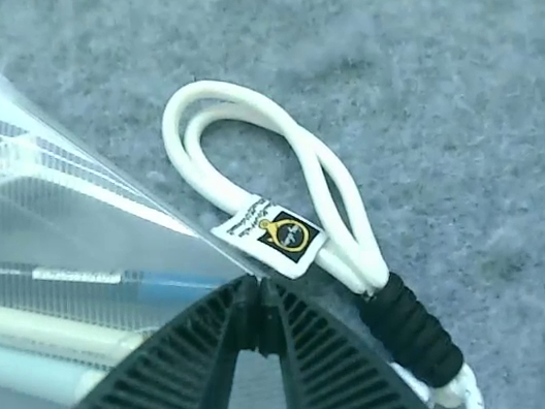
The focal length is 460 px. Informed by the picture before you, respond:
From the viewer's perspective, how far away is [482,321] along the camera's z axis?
141 millimetres

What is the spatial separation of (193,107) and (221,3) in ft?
0.141

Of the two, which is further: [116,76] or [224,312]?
[116,76]

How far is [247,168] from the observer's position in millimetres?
160

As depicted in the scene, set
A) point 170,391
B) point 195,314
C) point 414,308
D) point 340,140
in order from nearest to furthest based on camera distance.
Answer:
point 170,391
point 195,314
point 414,308
point 340,140

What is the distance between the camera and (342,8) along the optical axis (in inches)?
6.66

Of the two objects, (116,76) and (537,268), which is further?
(116,76)

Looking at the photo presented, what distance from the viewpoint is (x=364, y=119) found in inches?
6.25

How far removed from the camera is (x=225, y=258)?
0.478ft

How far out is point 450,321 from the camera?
0.469ft

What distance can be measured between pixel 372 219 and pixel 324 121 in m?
0.038

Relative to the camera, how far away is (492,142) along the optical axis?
152mm

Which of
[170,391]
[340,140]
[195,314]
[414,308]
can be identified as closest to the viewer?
[170,391]

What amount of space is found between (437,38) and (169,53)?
3.80 inches

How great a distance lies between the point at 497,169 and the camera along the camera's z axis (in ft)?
0.492

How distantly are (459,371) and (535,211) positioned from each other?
0.057m

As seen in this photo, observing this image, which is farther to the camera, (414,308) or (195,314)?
(414,308)

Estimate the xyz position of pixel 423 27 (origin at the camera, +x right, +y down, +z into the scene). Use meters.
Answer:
(0.054, -0.063, 0.164)

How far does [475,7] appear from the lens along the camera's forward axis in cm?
16.3

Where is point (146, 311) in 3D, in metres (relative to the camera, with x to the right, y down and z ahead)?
(-0.037, 0.031, 0.137)

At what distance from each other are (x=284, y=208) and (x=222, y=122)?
40 millimetres

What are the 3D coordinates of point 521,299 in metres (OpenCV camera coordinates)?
(0.077, 0.029, 0.141)
